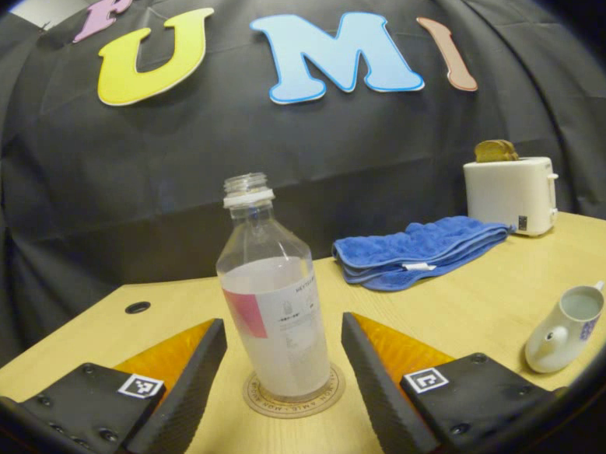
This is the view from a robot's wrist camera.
which is nearer, the folded blue towel near (418,251) or the spot at (342,171)
Options: the folded blue towel near (418,251) | the spot at (342,171)
Answer: the folded blue towel near (418,251)
Say how far the spot at (301,70) is from the folded blue towel near (418,251).
Options: 45.9 cm | 208.8 cm | 97.9 cm | 21.5 cm
Answer: 45.9 cm
So how far is the spot at (342,171) from the spot at (396,64)?
Options: 17.5 cm | 34.9 cm
Answer: 34.9 cm
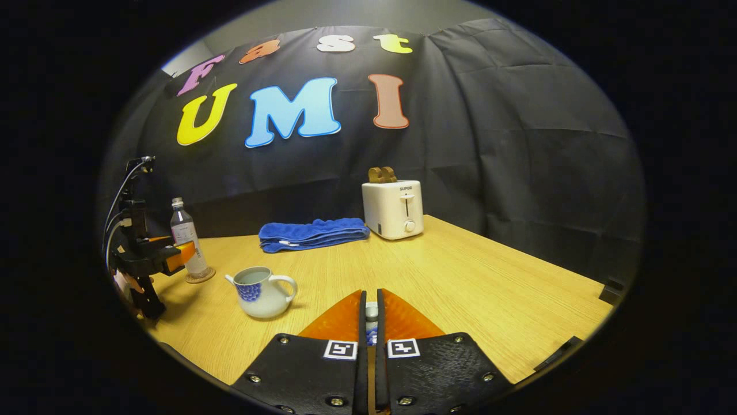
which is nearer, the spot at (241,114) or the teapot near (262,291)
Options: the spot at (241,114) | the teapot near (262,291)
Answer: the teapot near (262,291)
Say how far the spot at (299,83) is from the teapot near (262,291).
Options: 53.4 cm | 191.5 cm | 81.7 cm | 125.1 cm
Answer: 81.7 cm
So how far is the spot at (400,234) from the spot at (241,114)?
Options: 338.0 cm | 162.6 cm | 78.2 cm
Answer: 78.2 cm
